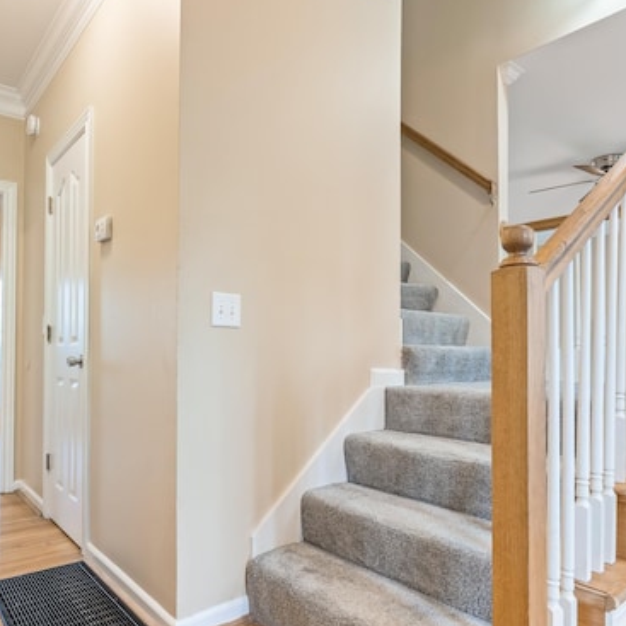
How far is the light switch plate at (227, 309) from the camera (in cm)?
186.2
